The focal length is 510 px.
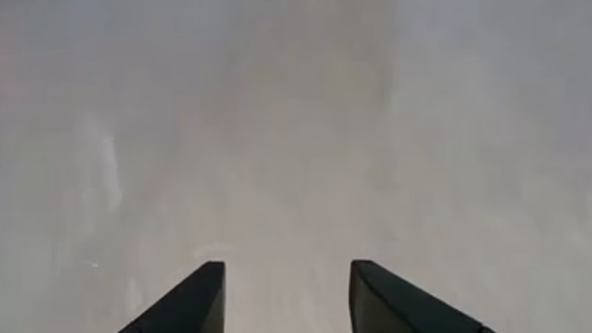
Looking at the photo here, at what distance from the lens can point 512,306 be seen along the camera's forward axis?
178 millimetres

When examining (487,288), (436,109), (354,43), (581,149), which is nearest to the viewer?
(487,288)

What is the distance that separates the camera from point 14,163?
263 millimetres

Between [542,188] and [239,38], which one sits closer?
[542,188]

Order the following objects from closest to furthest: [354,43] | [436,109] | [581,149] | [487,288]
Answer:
1. [487,288]
2. [581,149]
3. [436,109]
4. [354,43]

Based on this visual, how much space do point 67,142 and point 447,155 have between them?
191 mm

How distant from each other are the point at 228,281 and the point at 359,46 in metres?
0.14

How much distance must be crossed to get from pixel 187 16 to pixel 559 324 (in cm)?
25.0

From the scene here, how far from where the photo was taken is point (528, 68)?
0.24 metres

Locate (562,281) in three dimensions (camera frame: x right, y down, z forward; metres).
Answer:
(0.089, 0.039, 0.181)

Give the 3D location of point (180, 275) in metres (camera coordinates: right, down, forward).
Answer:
(-0.048, 0.045, 0.205)

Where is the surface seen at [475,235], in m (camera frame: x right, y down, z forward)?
(0.065, 0.026, 0.196)

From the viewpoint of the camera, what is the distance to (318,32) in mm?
281

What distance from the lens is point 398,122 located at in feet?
0.77

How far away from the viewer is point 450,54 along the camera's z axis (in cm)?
25.3

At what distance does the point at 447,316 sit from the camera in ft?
0.26

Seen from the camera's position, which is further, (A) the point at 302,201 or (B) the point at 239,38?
(B) the point at 239,38

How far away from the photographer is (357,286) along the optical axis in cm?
10.3

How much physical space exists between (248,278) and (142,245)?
5.2 cm

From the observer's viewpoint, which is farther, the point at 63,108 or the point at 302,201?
the point at 63,108

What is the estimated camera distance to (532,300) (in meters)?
0.18

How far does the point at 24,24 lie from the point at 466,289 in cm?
33.0

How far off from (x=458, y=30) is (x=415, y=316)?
210 mm
